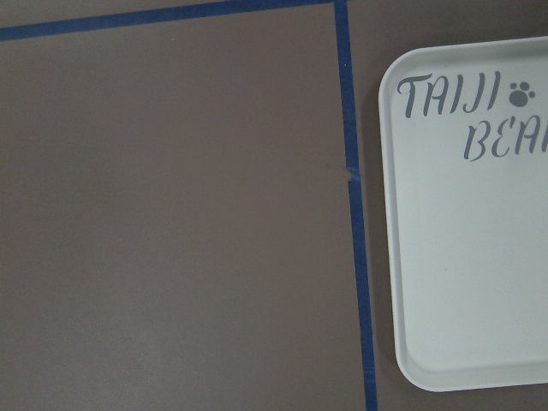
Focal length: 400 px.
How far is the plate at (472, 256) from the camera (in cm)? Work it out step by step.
Physical span ≈ 26.7 cm
Opposite edges: (463, 44), (463, 390)
Span in pixels = 390 − 44 = 346 px
Depth = focal length × physical span ÷ span in pixels = 400 × 26.7 ÷ 346 = 30.9 cm
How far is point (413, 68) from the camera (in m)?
0.300
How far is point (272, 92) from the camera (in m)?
0.308
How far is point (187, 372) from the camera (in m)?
0.335
